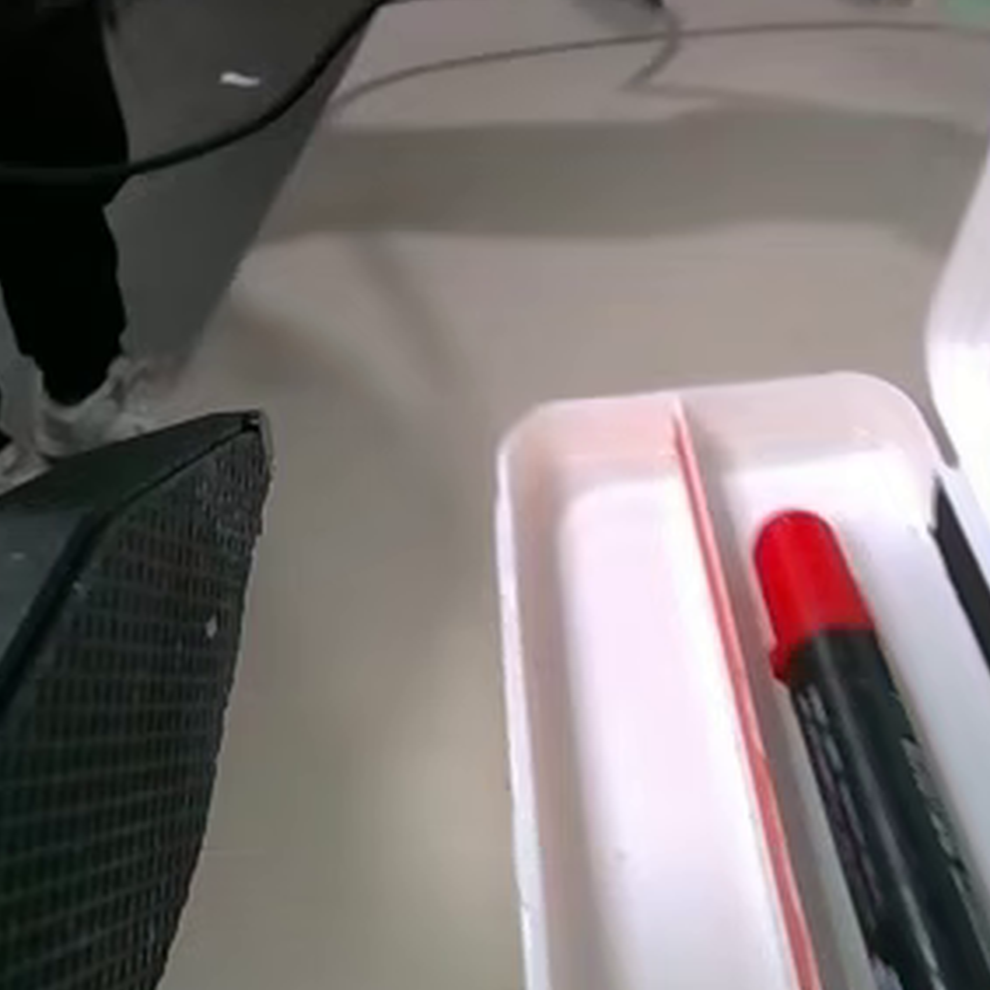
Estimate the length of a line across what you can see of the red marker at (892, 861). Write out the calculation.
Real size ≈ 1.9 cm
Opposite edges: (846, 879), (954, 838)
Size in the image = √((954 - 846)² + (879 - 838)²) = 116 px
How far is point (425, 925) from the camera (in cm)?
23.1
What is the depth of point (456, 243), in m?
0.39
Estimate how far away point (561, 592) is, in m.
0.28
